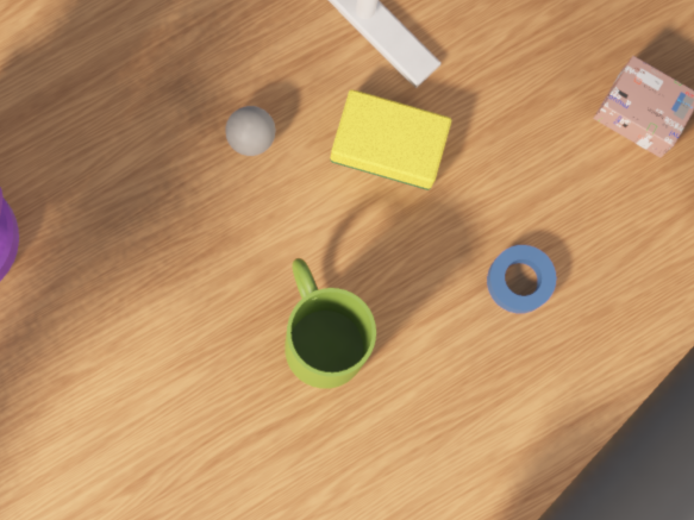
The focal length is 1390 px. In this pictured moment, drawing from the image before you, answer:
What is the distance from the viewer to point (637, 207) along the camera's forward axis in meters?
1.22

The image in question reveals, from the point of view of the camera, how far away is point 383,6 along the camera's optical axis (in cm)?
123.1

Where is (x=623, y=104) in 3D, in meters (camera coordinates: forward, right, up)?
(1.197, 0.236, 0.133)

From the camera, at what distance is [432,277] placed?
1201 millimetres

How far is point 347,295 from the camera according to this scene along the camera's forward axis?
1088mm

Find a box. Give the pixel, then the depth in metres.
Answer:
(648, 106), 1.198 metres

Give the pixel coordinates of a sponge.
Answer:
(391,139)

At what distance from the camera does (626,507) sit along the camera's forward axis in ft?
2.40

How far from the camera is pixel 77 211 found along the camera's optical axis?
3.915 ft

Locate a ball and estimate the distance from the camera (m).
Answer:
(250, 131), 1.171 m

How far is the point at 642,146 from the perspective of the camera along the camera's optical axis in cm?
123.2

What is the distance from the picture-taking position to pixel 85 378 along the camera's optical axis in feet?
3.83

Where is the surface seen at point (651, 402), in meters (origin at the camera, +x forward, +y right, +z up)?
(0.759, 0.166, -0.078)

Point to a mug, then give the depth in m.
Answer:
[326,332], 1.183 m
